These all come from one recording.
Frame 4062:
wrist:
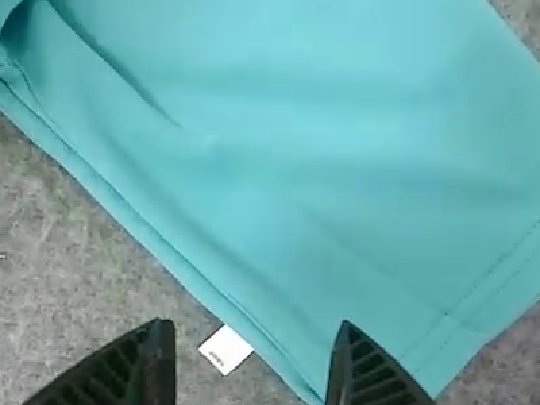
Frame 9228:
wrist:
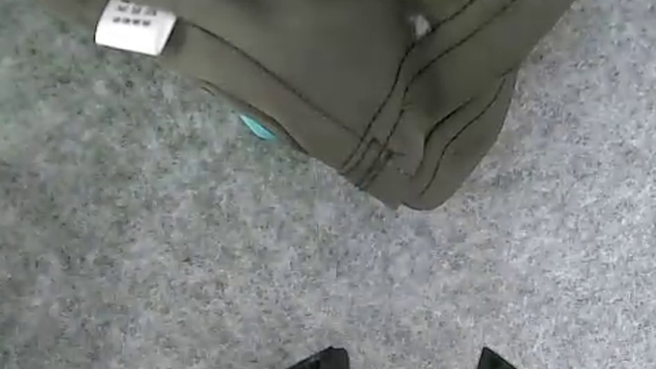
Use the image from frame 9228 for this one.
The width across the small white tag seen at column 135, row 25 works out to 11 mm.
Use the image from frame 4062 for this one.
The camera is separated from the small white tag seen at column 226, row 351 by 220 mm.
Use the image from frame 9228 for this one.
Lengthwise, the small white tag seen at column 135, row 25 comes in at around 16 mm.
